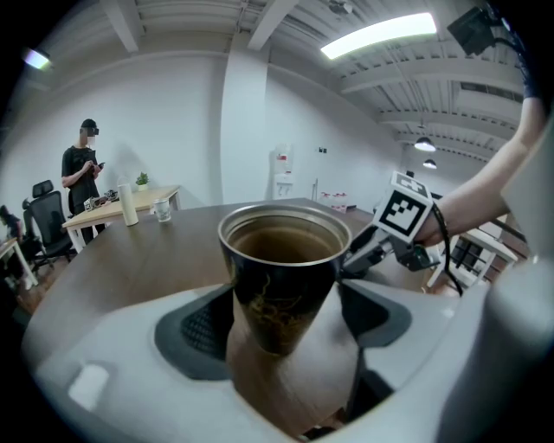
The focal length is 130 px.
How far into the scene is point (270, 199), counting from the camera? Give it in feet.
Approximately 6.7 feet
Of point (255, 190) and point (362, 113), which is a longer way from the camera?
Point (362, 113)
Work out whether point (260, 195) or point (310, 185) is the more distant one.
Point (310, 185)
Distance of point (225, 132) from the lens? Give it in feet.
Approximately 4.1 feet
How far is point (268, 163) from me, looking through this camera? Give it in feet.
Approximately 6.0 feet
